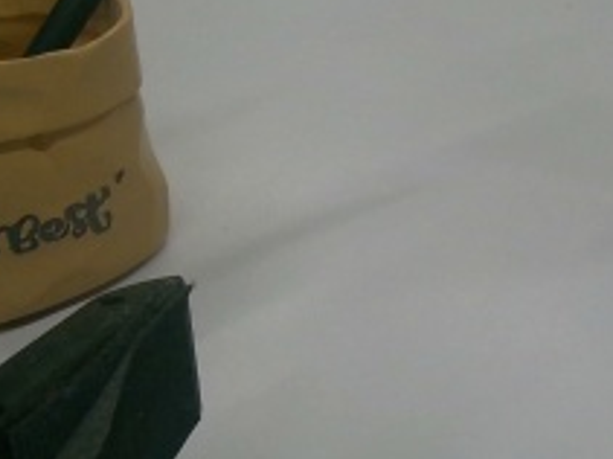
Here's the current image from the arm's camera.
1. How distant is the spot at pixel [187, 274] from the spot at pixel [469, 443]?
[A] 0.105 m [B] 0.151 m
A
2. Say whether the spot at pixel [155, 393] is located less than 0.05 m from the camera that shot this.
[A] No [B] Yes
A
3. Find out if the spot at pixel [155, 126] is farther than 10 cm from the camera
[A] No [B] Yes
B
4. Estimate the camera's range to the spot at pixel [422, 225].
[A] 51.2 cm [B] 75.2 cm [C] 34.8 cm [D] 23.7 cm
D
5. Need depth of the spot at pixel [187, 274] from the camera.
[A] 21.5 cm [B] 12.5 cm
A
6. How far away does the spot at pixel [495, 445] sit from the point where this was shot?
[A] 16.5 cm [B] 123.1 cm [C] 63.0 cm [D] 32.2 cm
A
